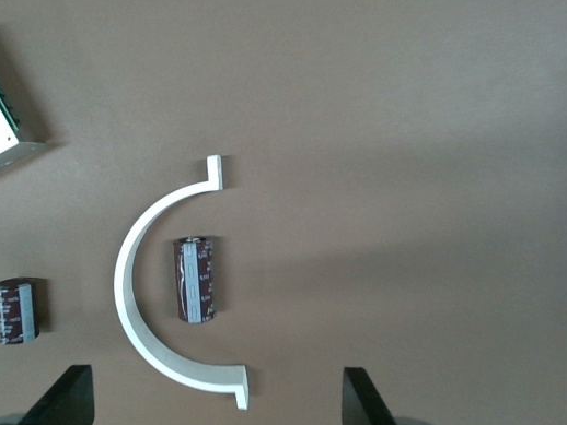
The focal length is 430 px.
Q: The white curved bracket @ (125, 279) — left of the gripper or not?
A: yes
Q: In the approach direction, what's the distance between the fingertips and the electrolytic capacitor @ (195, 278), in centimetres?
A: Something like 14.9 centimetres.
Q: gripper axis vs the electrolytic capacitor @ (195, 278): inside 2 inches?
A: yes
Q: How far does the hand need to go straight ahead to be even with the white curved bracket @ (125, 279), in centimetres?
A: 16.2 centimetres forward.
